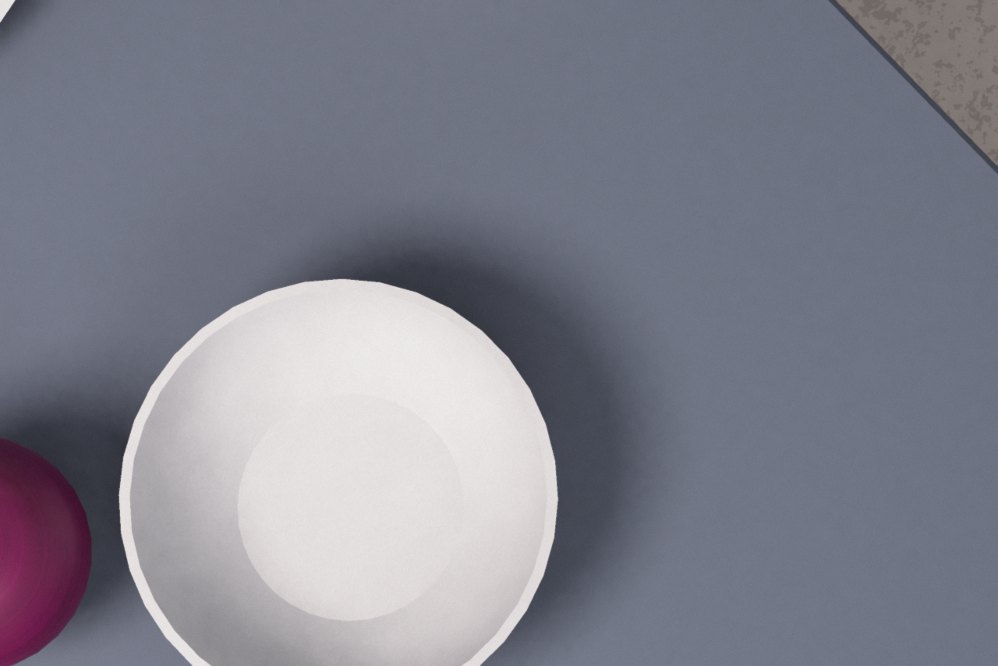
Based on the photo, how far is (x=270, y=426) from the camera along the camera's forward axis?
955mm

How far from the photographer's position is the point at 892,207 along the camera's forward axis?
3.136ft

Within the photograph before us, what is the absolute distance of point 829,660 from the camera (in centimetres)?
94.0

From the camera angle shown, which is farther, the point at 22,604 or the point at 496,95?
the point at 496,95

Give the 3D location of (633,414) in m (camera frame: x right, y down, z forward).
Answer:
(0.039, 0.024, 0.953)

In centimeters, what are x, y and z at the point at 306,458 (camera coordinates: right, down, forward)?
(-5.6, 3.6, 95.3)

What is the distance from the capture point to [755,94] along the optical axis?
963mm

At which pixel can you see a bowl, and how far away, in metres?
(338, 485), 0.952 metres

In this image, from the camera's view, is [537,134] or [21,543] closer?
[21,543]

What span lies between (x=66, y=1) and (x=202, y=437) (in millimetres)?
140

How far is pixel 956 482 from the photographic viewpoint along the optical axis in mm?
944

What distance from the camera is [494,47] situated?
970 millimetres

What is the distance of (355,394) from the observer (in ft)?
3.132

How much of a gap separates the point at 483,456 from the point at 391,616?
5.3 cm

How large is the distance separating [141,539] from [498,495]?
0.335 feet

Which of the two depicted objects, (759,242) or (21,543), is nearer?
(21,543)

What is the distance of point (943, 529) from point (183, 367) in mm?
222

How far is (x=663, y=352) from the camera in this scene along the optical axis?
3.132 ft
